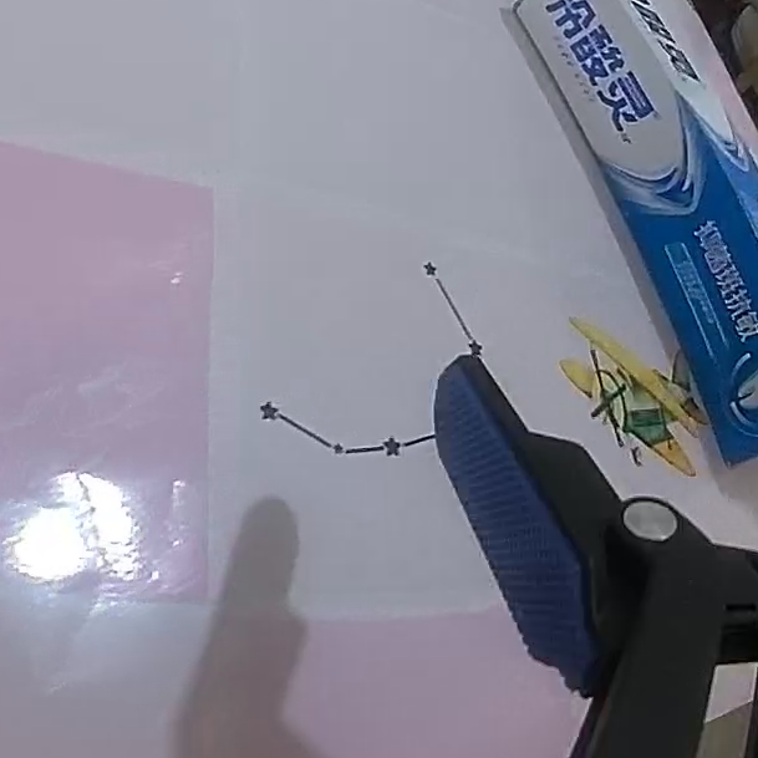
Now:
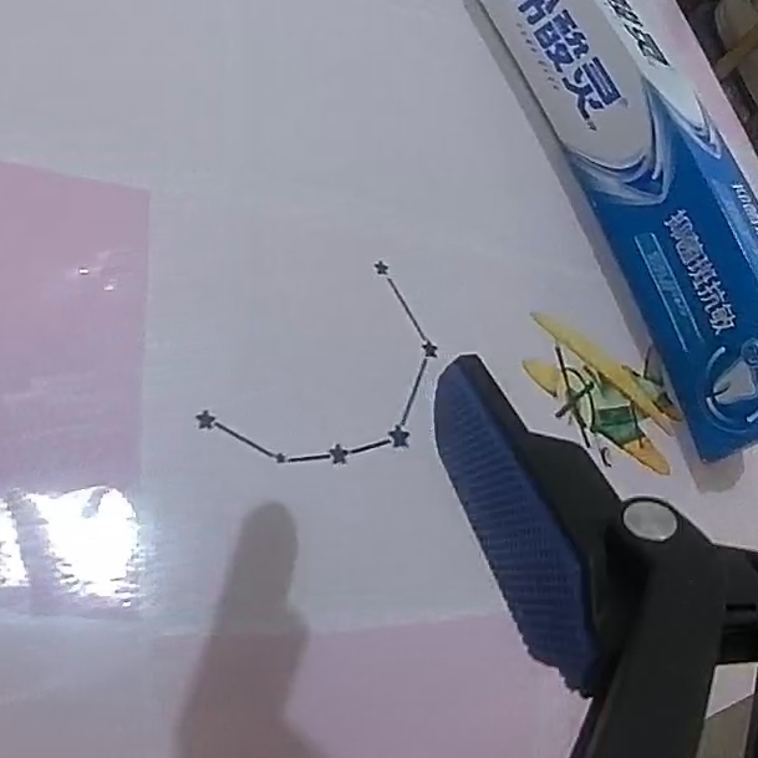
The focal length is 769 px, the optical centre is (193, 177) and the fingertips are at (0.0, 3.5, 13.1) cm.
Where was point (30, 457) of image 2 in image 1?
[82, 446]
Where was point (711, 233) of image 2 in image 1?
[738, 243]
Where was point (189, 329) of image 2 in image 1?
[245, 324]
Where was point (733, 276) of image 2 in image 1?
out of view
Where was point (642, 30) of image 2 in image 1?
[675, 46]
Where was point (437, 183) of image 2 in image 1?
[479, 190]
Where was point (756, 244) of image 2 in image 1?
out of view
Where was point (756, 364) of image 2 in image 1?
out of view
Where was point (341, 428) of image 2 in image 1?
[391, 422]
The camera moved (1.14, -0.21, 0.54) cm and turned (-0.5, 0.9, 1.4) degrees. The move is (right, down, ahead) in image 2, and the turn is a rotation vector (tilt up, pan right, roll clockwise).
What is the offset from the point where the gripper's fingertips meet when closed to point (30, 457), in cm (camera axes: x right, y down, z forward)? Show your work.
Same point in image 1: (82, 446)
Lens distortion: too large to triangulate
Depth by eye ~ 13.6 cm
Right of the camera ~ -3.1 cm
Down from the camera ~ 5.3 cm
Offset = (right, down, depth) - fingertips = (-3.1, 5.3, 13.6) - (0.0, 3.5, 13.1) = (-3.1, 1.8, 0.5) cm
If I closed now, would that point be between the fingertips? no
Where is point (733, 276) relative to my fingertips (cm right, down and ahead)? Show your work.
Same point in image 1: out of view, so can't triangulate
Depth by eye ~ 19.3 cm
Right of the camera ~ 16.7 cm
Down from the camera ~ 3.1 cm
Offset = (right, down, depth) - fingertips = (16.7, 3.1, 19.3) - (0.0, 3.5, 13.1) = (16.7, -0.4, 6.2) cm
If I closed now, would that point be between the fingertips? no
